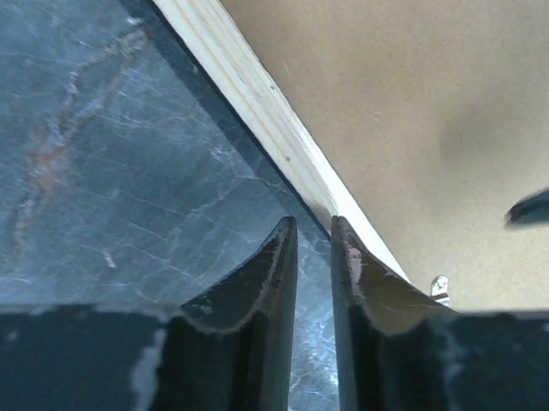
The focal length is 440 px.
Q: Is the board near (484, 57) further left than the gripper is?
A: Nope.
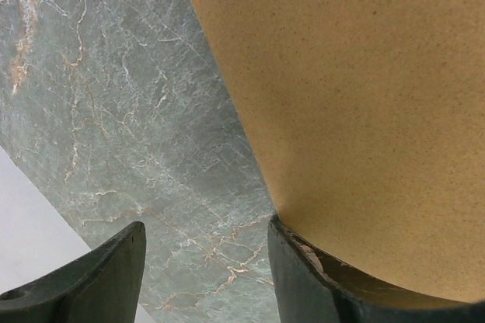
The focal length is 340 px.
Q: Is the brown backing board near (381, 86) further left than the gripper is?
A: Nope.
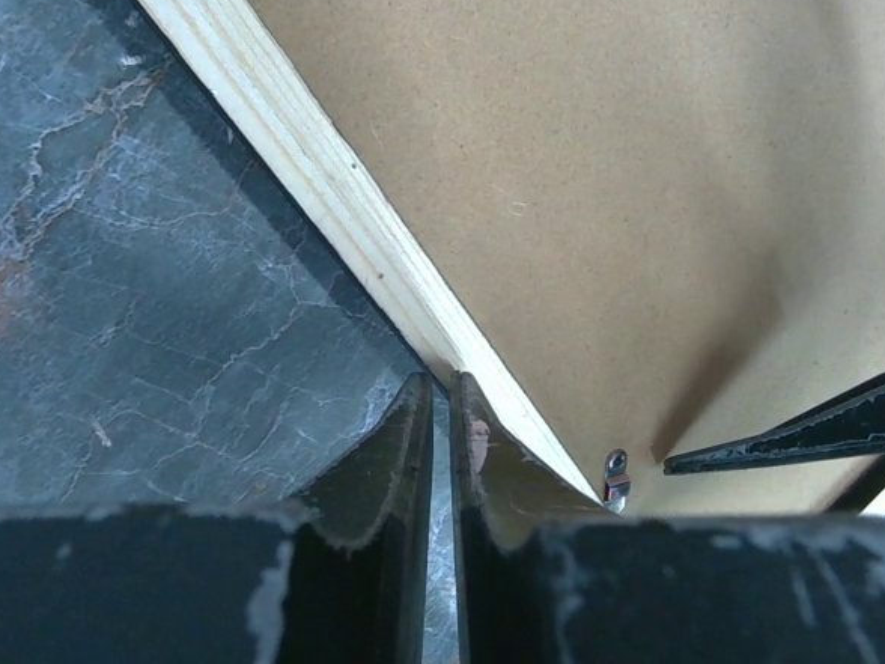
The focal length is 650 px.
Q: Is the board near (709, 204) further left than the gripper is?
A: Nope.
